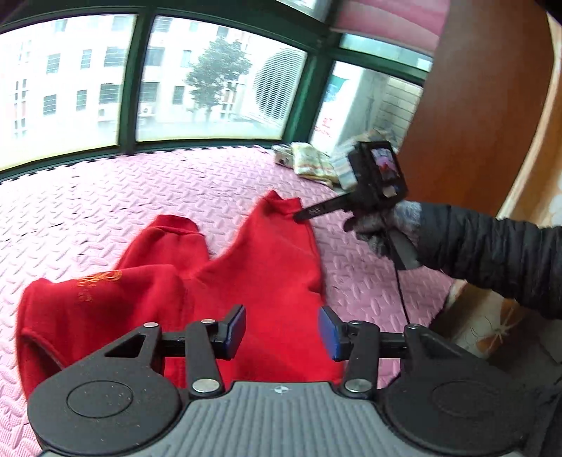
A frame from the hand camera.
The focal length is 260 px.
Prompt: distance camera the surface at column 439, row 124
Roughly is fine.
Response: 49 cm

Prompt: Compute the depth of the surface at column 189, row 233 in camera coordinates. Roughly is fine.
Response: 35 cm

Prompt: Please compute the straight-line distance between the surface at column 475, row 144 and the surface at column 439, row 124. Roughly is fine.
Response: 10 cm

